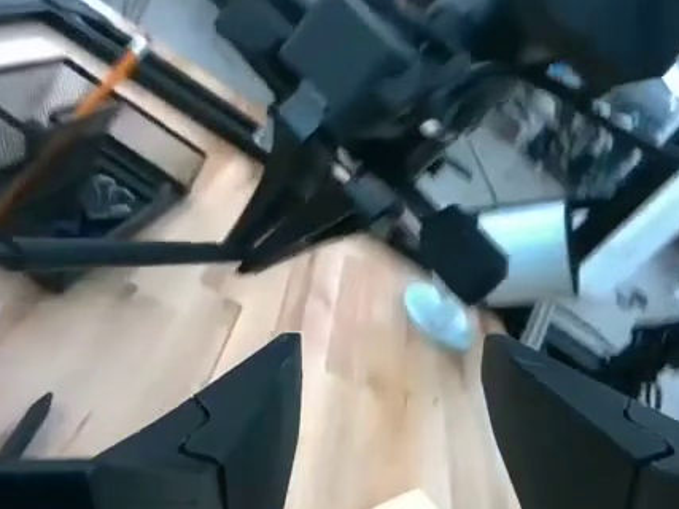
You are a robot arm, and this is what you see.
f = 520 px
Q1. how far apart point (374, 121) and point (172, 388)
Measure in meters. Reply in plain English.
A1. About 0.237 m.

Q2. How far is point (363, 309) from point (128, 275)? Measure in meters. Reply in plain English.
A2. It's about 0.252 m.

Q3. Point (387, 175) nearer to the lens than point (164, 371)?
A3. Yes

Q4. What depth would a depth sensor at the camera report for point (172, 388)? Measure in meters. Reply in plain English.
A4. The camera is 0.343 m from point (172, 388).

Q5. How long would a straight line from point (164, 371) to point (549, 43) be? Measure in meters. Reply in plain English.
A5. Best guess: 0.298 m.

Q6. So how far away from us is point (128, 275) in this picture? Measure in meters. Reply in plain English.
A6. Point (128, 275) sits about 0.395 m away.

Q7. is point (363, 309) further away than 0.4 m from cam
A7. Yes

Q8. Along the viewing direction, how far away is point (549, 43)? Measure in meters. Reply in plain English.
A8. Depth: 0.183 m.

